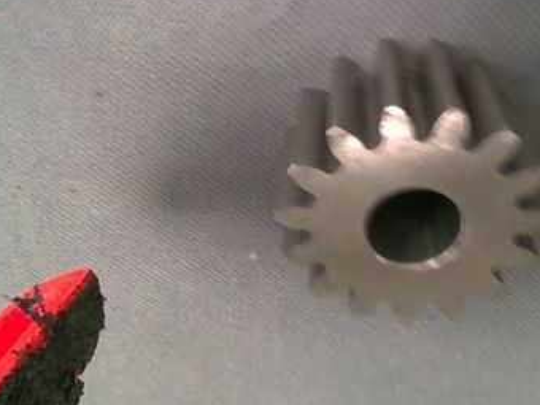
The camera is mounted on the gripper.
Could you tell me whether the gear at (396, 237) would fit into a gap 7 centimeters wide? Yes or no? yes
